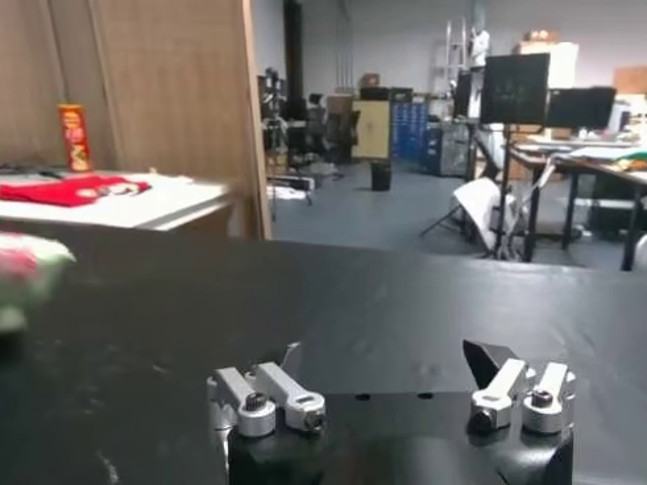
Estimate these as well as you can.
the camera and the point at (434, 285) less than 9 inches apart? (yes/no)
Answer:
no
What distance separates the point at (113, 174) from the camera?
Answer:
57.0 inches
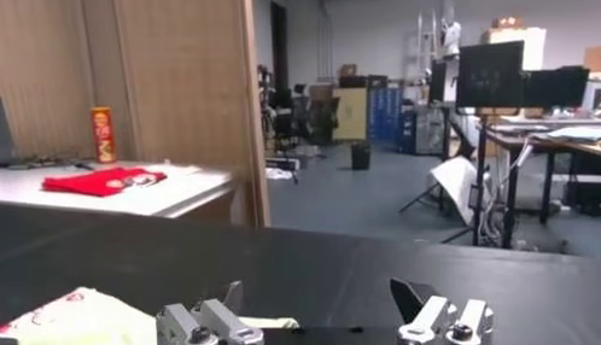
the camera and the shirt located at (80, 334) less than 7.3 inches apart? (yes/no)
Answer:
no
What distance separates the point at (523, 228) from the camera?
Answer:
115.4 inches
